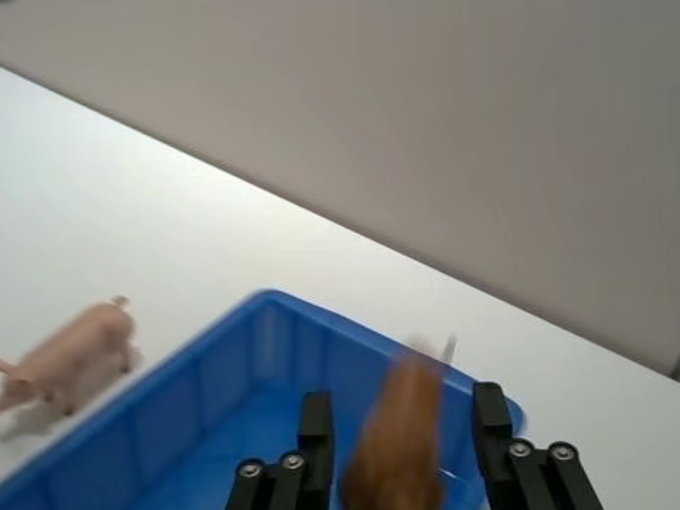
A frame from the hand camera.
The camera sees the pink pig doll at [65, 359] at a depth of 37.0 centimetres.
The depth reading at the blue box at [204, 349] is 33.4 centimetres.
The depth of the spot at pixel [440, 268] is 54.9 centimetres.
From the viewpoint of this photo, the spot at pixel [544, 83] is 42.9 centimetres away.
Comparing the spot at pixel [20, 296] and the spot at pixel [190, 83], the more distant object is the spot at pixel [190, 83].
